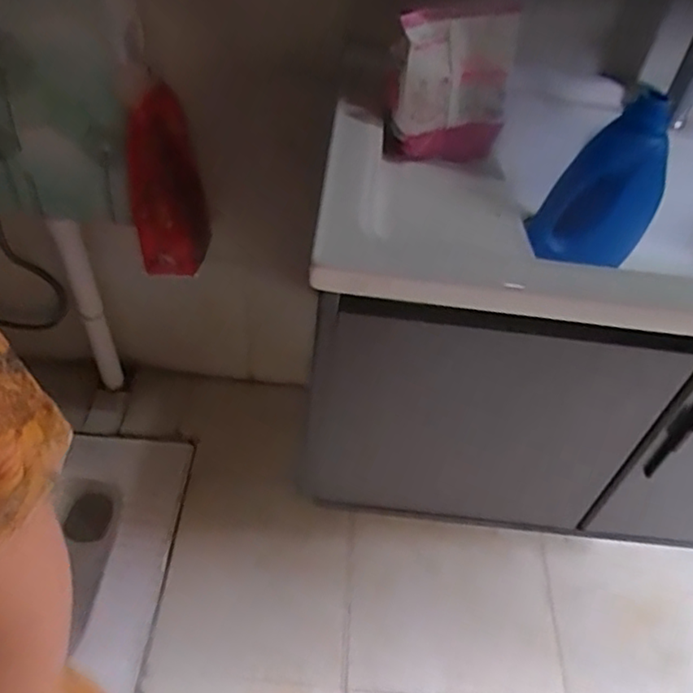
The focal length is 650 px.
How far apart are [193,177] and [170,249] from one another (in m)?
0.131

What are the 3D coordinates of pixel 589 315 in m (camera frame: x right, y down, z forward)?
(0.260, -0.033, 0.700)

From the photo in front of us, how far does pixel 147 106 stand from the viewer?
1.021 metres

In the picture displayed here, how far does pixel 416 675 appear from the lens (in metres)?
1.177

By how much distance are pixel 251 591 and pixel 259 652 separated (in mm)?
117

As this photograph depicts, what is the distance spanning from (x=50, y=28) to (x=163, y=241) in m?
0.344

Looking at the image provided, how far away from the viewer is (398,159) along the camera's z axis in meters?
0.961

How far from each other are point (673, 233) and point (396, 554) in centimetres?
77.2

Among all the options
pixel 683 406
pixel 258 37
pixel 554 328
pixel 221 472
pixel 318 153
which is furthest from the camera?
pixel 221 472

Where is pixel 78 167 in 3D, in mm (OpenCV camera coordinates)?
(-448, -300, 1092)

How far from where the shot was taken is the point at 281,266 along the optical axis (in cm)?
126.5

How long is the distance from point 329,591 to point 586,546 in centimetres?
51.5

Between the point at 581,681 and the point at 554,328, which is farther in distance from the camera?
the point at 581,681

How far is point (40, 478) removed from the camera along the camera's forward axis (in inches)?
9.50

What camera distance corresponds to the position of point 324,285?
69.9 centimetres

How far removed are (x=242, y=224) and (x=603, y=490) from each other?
2.552ft

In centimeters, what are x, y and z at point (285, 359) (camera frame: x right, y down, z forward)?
(-12.6, 2.8, 136.3)

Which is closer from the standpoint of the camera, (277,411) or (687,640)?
(687,640)

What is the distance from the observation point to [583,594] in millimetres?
1257

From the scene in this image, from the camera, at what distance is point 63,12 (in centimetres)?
91.0

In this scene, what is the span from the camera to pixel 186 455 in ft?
4.827

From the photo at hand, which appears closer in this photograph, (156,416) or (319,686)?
(319,686)

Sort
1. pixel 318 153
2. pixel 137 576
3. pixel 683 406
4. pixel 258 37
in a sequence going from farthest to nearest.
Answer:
pixel 137 576 > pixel 318 153 > pixel 258 37 > pixel 683 406
